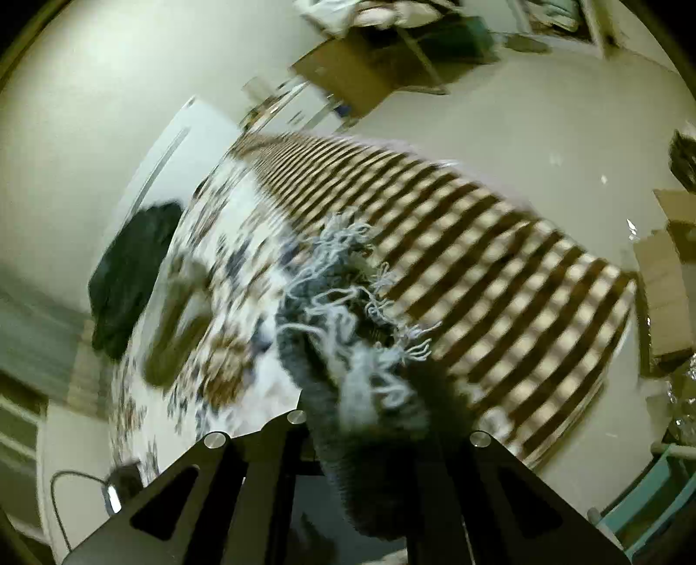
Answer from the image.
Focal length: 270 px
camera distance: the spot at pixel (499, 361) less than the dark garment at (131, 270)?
yes
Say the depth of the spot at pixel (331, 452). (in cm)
I'd say 6 cm.
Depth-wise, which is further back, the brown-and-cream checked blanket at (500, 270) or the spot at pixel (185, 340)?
The spot at pixel (185, 340), by depth.
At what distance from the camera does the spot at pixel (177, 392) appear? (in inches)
I'd estimate 19 in.
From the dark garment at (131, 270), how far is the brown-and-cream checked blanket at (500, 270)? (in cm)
My estimate is 163 cm.
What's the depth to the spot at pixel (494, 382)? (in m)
0.19 m.
